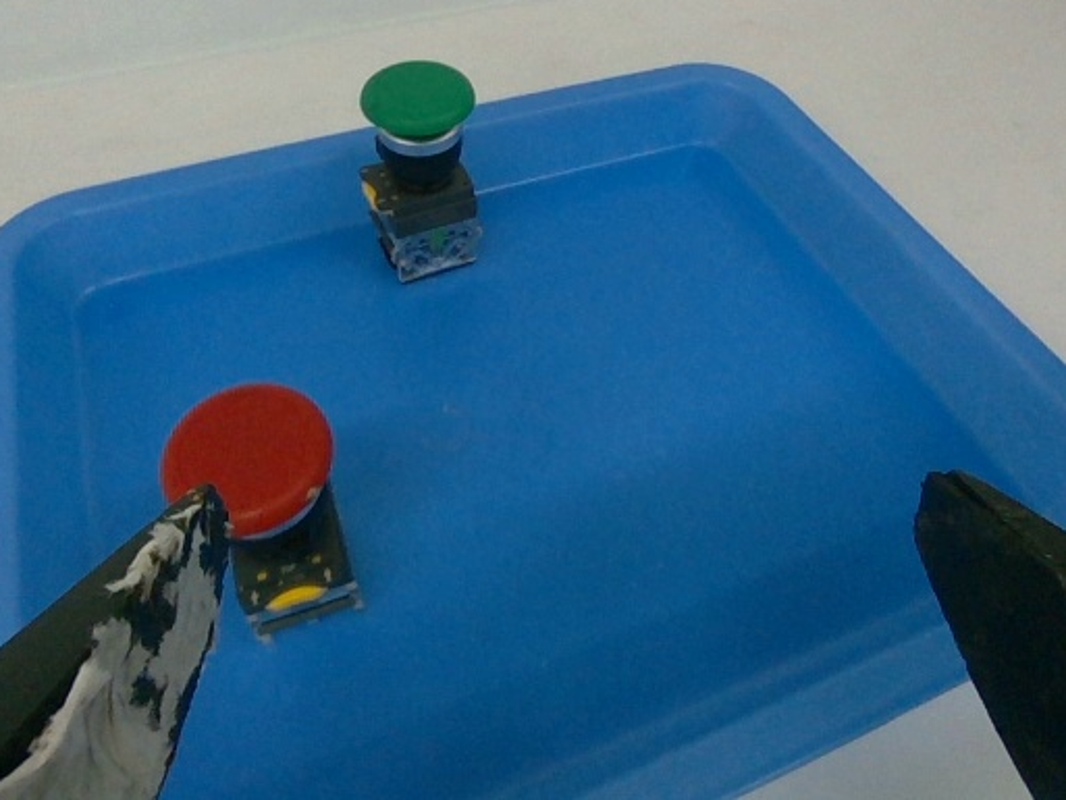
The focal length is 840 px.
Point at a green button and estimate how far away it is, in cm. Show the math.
Position in the image: (416, 102)
Endpoints: (360, 100), (474, 100)
Size in pixels = 474 - 360 = 114 px
True size ≈ 3.7 cm
Depth = focal length * true size / size in pixels = 840 * 3.7 / 114 = 27.3 cm
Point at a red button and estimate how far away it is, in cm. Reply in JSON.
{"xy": [254, 441], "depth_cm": 18.8}
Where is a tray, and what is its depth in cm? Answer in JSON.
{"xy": [638, 441], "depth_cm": 27.9}
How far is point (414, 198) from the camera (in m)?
0.29
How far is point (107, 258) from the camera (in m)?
0.31
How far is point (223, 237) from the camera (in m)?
0.33
